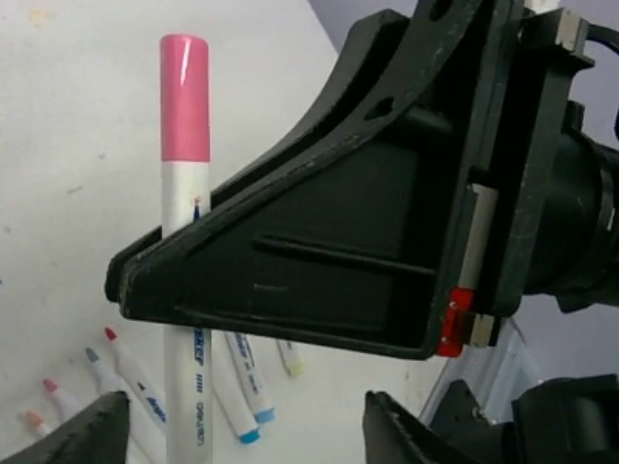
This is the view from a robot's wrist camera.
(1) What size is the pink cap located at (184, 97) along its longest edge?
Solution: 30 mm.
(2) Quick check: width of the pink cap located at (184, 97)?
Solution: 11 mm.
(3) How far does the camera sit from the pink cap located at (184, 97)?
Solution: 144 mm.
